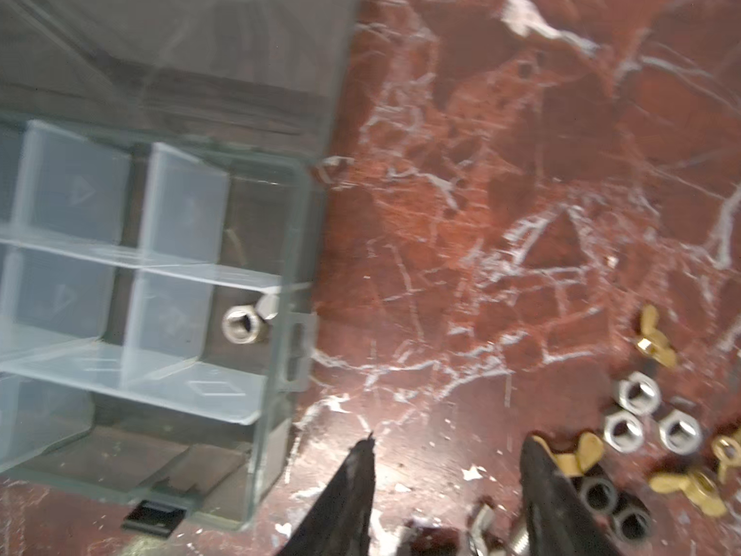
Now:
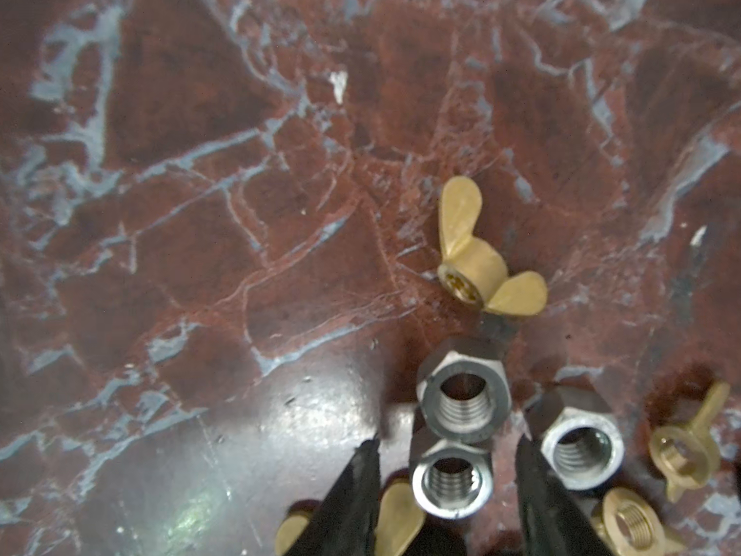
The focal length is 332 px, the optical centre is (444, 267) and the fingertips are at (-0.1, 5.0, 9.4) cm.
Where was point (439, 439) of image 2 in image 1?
[623, 411]
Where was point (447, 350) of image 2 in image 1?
[631, 372]
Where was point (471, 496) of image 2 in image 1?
[632, 442]
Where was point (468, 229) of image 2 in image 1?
[653, 325]
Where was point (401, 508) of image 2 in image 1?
[592, 443]
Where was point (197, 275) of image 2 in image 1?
[534, 313]
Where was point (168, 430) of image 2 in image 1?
[493, 376]
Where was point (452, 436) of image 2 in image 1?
[630, 412]
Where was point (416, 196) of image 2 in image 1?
[630, 307]
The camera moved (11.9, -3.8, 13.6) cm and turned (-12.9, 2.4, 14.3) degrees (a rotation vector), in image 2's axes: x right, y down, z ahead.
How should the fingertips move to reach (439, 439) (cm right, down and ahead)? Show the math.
Same point in image 1: (623, 411)
Lens distortion: small
Corrected for the turn = (623, 411) rotated by (12.9, -2.4, -14.3) degrees = (615, 285)
Shift in x = 615 - 439 = 176 px
Pixels from centre = 615 - 444 = 171 px
Depth = (focal length * move right - pixels from centre * move ahead) / shift = (332 * 11.9 - 171 * 13.6) / 176 = (3950.8 - 2325.6) / 176 = 1625.2 / 176 = 9.2 cm
Right of the camera: about -0.1 cm
Down from the camera: about 4.5 cm
From the fingertips = (right, down, depth) - fingertips = (-0.1, 4.5, 9.2) - (-0.1, 5.0, 9.4) = (0.0, -0.5, -0.2) cm
Between the fingers? yes
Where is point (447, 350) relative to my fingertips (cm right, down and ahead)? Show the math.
Same point in image 1: (631, 372)
Lens distortion: small
Corrected for the turn = (631, 372) rotated by (12.9, -2.4, -14.3) degrees = (618, 249)
Shift in x = 618 - 447 = 171 px
Pixels from centre = 618 - 444 = 174 px
Depth = (focal length * move right - pixels from centre * move ahead) / shift = (332 * 11.9 - 174 * 13.6) / 171 = (3950.8 - 2366.4) / 171 = 1584.4 / 171 = 9.3 cm
Right of the camera = (x - centre x) * depth / focal length = (447 - 444) * 9.3 / 332 = 0.1 cm
Down from the camera = (y - centre y) * depth / focal length = (350 - 267) * 9.3 / 332 = 2.3 cm
From the fingertips = (right, down, depth) - fingertips = (0.1, 2.3, 9.3) - (-0.1, 5.0, 9.4) = (0.2, -2.7, -0.1) cm
Between the fingers? no
